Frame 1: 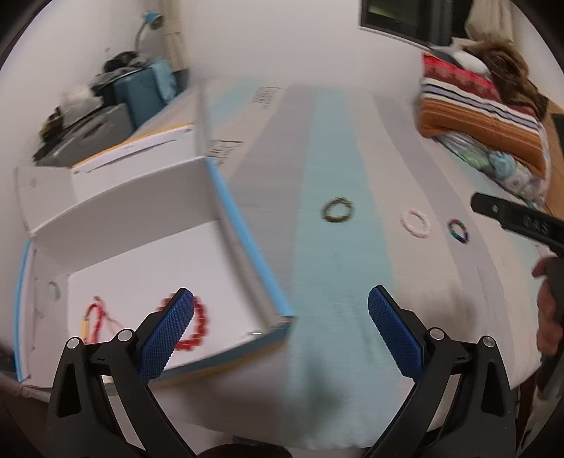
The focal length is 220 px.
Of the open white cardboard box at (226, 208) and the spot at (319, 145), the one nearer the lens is the open white cardboard box at (226, 208).
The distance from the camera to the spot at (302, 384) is 19.8 cm.
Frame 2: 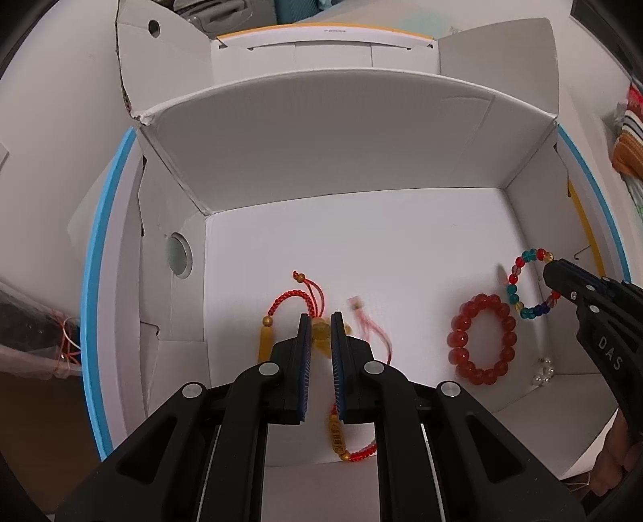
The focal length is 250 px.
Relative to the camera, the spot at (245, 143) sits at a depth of 14.4 cm.
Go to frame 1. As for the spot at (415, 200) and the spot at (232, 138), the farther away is the spot at (232, 138).
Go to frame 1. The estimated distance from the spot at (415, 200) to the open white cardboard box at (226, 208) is 41.1 cm.
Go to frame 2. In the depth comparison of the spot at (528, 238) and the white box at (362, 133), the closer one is the white box at (362, 133).
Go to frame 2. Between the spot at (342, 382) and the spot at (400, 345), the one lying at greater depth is the spot at (400, 345).
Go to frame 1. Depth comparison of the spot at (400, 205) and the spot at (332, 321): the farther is the spot at (400, 205).
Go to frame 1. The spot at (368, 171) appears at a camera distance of 48.0 cm.
